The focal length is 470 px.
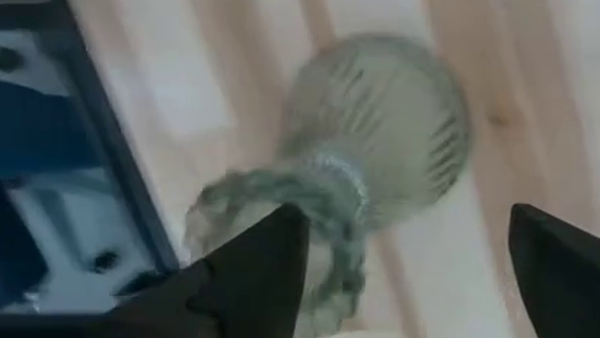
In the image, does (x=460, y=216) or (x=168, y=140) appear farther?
(x=168, y=140)

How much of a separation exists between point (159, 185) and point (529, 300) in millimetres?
171

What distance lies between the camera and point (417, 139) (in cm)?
14.9

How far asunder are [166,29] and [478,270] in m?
0.15

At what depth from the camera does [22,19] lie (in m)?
0.19

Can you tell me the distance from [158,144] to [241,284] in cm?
15.6

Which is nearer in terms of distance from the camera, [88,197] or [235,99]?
[235,99]

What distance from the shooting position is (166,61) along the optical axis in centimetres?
19.8

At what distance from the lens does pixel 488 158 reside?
0.16 meters

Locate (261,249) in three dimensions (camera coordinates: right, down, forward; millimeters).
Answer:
(-6, 13, 81)

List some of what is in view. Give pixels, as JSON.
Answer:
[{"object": "greenish glass holder", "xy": [373, 139]}]

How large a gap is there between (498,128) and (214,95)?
0.11 meters

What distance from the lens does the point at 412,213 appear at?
0.17 meters

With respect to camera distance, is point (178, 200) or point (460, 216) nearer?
point (460, 216)

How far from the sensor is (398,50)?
0.15 meters

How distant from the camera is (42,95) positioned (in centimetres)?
22.1

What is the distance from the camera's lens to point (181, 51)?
0.634ft

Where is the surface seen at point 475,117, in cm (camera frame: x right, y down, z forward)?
(6.0, -1.8, 15.5)
